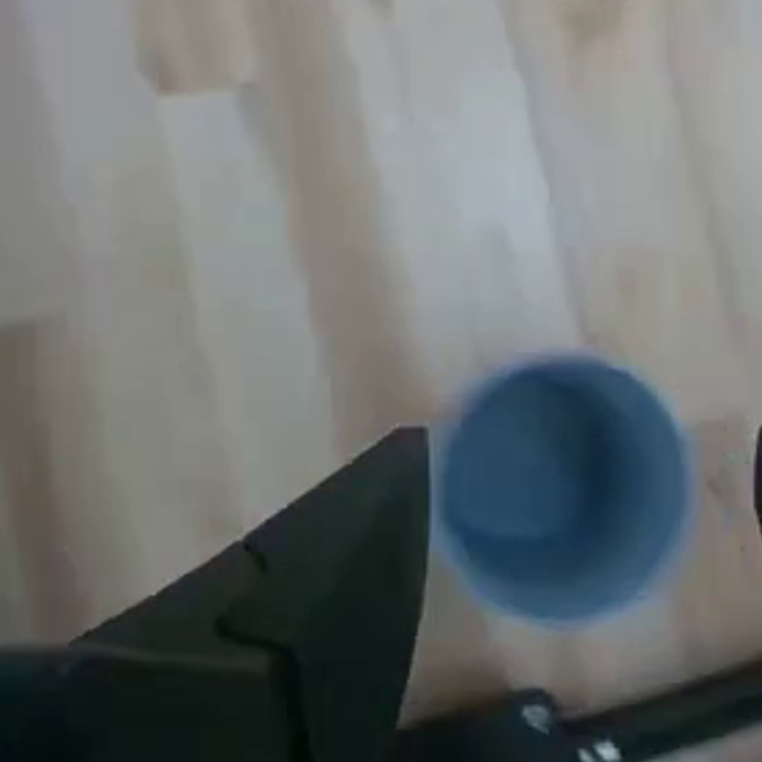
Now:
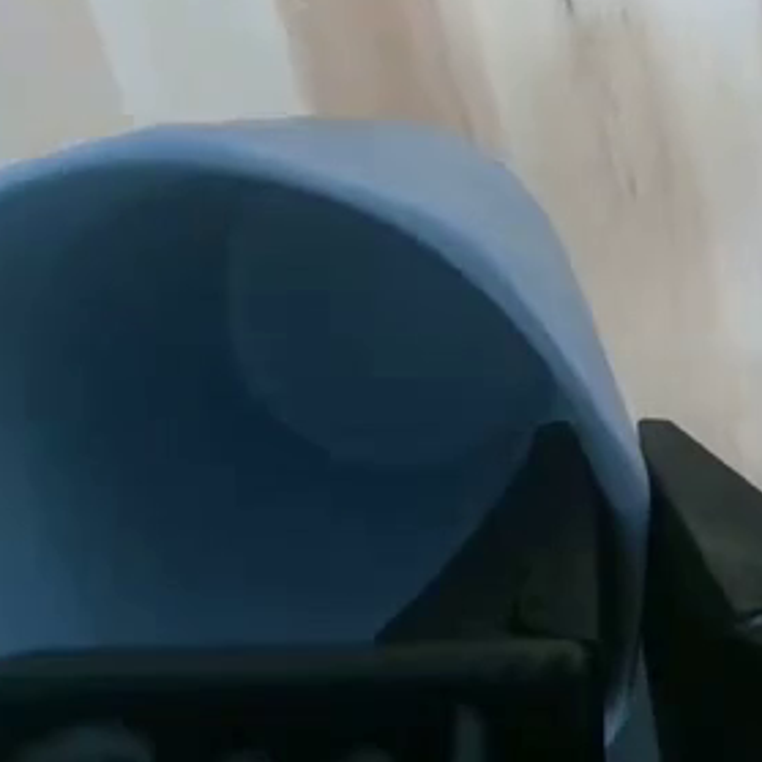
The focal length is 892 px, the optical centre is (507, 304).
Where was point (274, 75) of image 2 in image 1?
[329, 403]
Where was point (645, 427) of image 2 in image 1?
on the gripper
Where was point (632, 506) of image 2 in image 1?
on the gripper
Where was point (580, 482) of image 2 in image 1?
on the gripper
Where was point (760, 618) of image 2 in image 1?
on the gripper
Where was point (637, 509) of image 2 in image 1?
on the gripper
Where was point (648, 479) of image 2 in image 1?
on the gripper
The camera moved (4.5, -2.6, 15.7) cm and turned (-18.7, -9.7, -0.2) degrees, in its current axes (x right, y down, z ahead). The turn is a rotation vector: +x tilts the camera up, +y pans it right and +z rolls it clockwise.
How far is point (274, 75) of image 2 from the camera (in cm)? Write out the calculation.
In image 1: (329, 403)
Lens distortion: small
With the camera's turn undone = (329, 403) rotated by (18.7, 9.7, 0.2) degrees = (482, 108)
Shift in x = 482 − 274 = 208 px
Pixels from centre = 482 − 507 = -25 px
Depth = (focal length × move right − pixels from centre × move ahead) / shift = (892 × 4.5 − (-25) × 15.7) / 208 = (4014 − (-392.5)) / 208 = 4406.5 / 208 = 21.2 cm
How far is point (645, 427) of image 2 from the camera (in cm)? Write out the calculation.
In image 1: it moves with the camera, so can't triangulate
Depth ≈ 10.7 cm
